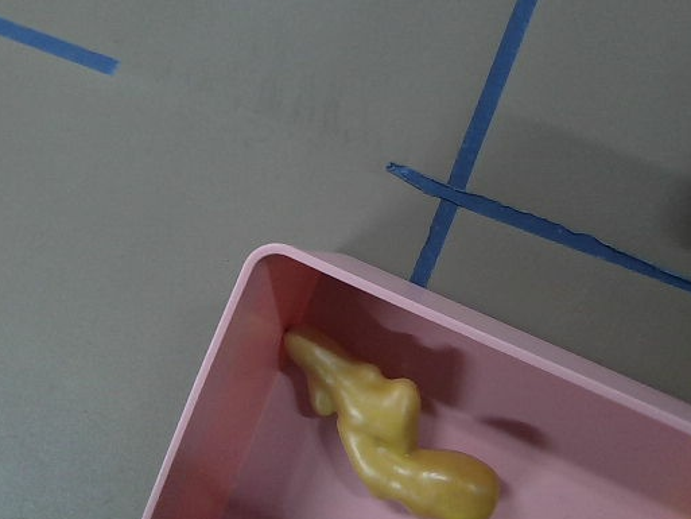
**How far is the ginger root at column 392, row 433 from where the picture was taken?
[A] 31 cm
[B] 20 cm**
A

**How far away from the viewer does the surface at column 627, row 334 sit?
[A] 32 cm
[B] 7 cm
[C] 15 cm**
A

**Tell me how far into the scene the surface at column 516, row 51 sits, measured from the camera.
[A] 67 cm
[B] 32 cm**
B

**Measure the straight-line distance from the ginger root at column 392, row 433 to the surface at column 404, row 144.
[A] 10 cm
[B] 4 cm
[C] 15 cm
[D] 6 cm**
C

